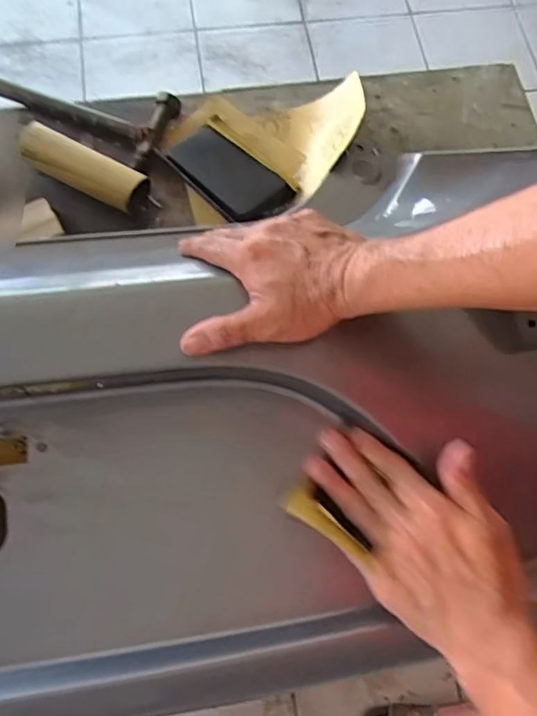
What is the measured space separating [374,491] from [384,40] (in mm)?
1391

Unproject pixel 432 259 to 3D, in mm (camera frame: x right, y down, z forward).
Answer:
(101, -61, 339)

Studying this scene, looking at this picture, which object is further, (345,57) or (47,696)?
(345,57)

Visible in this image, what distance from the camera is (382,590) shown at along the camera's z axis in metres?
0.405

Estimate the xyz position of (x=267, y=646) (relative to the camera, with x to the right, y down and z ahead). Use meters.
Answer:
(-0.001, 0.221, 0.421)

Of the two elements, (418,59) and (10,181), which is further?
(418,59)

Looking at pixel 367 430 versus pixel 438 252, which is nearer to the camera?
pixel 438 252

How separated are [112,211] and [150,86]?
987mm

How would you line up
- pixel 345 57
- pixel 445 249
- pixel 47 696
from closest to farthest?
pixel 445 249
pixel 47 696
pixel 345 57

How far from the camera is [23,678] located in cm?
40.6

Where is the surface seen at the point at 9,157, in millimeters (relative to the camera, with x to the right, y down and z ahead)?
(-292, -226, 620)

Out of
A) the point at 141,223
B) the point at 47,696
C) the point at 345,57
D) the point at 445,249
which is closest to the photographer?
the point at 445,249

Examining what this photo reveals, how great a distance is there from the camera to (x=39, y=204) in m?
0.582

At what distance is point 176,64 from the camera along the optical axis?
1438mm

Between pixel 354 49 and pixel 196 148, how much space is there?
3.373 ft

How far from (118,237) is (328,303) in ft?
0.754

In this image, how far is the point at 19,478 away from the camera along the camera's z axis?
441 millimetres

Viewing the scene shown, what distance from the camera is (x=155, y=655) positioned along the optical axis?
1.352 feet

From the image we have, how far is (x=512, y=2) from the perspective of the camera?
1.520 m

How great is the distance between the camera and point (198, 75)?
1426mm

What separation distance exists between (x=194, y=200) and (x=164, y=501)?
0.325 meters

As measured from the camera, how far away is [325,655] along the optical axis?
1.396 feet

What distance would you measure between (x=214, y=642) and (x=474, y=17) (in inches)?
66.15
